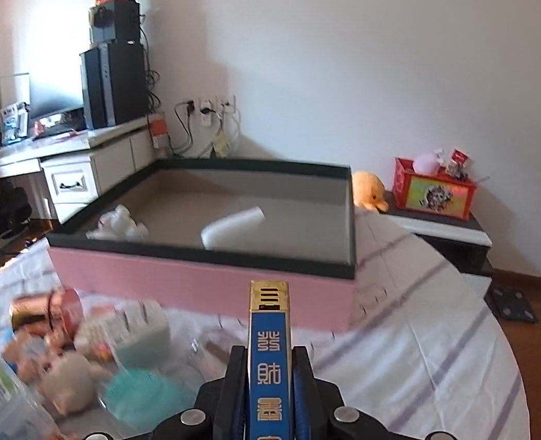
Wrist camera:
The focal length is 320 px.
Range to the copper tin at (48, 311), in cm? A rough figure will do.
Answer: about 19 centimetres
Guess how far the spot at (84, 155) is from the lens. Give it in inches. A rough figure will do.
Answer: about 40 inches
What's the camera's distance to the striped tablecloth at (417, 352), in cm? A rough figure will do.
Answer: about 20 centimetres
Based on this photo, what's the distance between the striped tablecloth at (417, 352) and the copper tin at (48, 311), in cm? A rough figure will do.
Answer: about 27 centimetres
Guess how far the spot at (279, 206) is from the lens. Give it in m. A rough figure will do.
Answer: about 0.42 metres
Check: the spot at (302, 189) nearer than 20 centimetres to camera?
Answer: no
